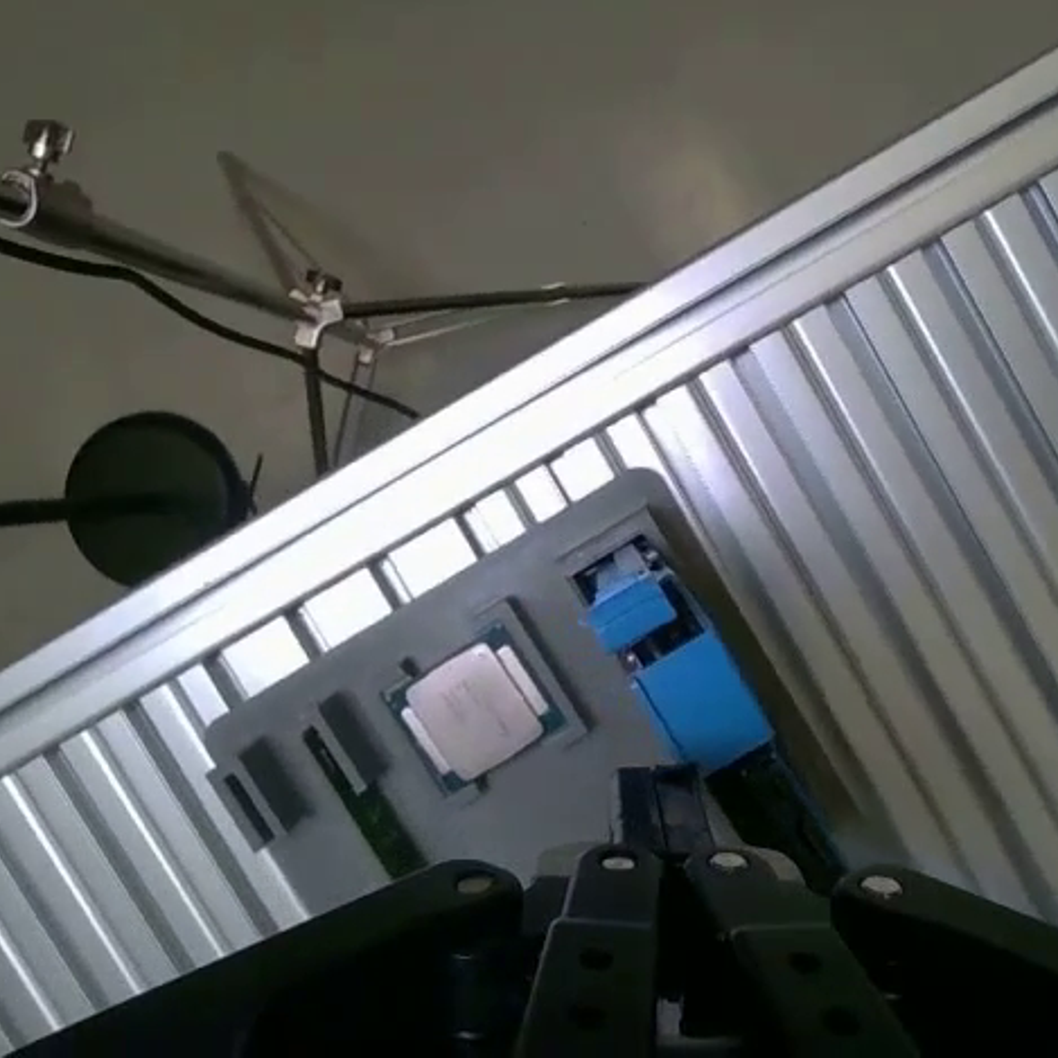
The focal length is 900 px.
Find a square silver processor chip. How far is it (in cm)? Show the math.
Location: (474, 713)
Opposite edges: (421, 742), (529, 679)
Span in the image = sqrt((529 - 421)**2 + (742 - 679)**2) = 125 px
Real span ~ 4.7 cm
Depth = focal length * real span / span in the image = 900 * 4.7 / 125 = 33.8 cm
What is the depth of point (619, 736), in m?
0.339
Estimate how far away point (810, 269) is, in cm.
34.1
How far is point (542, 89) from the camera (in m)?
1.135
